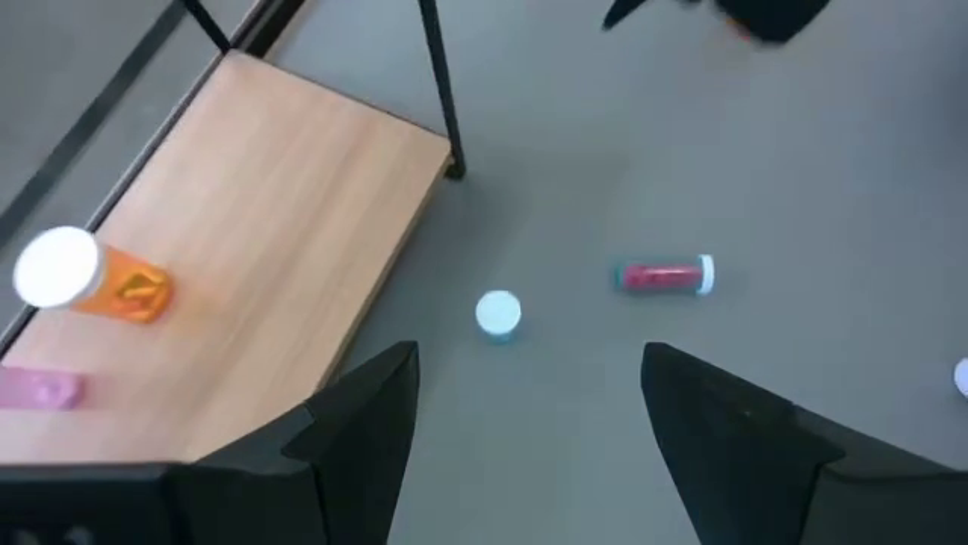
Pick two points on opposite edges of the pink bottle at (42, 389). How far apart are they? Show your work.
Actual size ≈ 2.4 cm
Endpoints: (42, 409), (43, 369)
Apparent size = sqrt((43 - 42)^2 + (409 - 369)^2) = 40 px
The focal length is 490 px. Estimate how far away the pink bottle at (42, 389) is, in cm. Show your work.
Depth = focal length * actual size / apparent size = 490 * 2.4 / 40 = 29.4 cm
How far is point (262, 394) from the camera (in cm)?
30.1
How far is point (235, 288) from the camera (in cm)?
32.1
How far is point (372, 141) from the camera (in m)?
0.345
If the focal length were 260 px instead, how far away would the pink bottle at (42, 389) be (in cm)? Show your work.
Depth = focal length * actual size / apparent size = 260 * 2.4 / 40 = 15.6 cm
